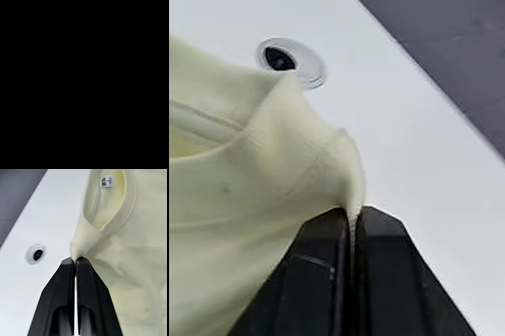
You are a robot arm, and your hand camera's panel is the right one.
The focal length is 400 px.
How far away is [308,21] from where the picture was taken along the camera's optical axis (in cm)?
38.4

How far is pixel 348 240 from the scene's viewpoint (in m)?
0.083

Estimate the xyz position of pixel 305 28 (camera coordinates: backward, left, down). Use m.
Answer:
(-0.375, 0.028, -0.128)

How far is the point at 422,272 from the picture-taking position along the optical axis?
68 mm

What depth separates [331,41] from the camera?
1.240ft

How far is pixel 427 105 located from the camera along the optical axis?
0.373m

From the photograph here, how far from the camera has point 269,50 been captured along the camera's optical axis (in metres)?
0.334

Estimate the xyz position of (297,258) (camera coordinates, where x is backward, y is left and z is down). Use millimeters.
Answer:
(-71, 7, 16)

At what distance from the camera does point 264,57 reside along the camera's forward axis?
32.6 centimetres

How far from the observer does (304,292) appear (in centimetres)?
6.5

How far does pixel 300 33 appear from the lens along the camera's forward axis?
1.203 ft
